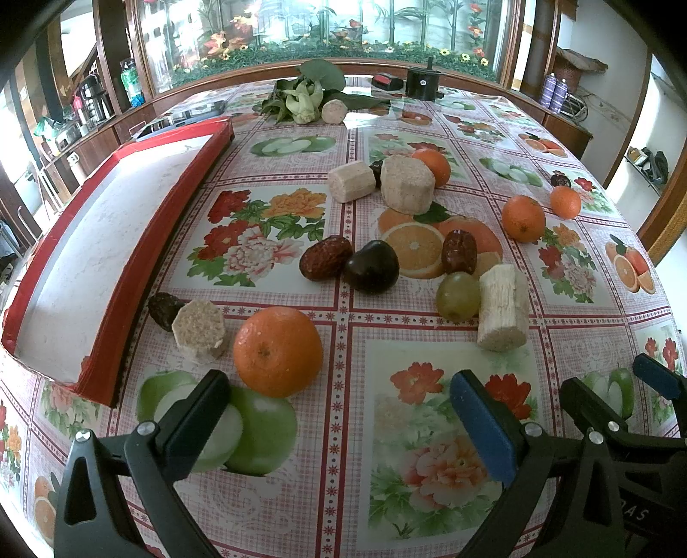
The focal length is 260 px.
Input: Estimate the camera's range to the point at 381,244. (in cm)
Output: 12.9 cm
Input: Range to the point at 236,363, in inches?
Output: 3.7 in
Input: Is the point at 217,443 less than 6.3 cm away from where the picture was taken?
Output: no
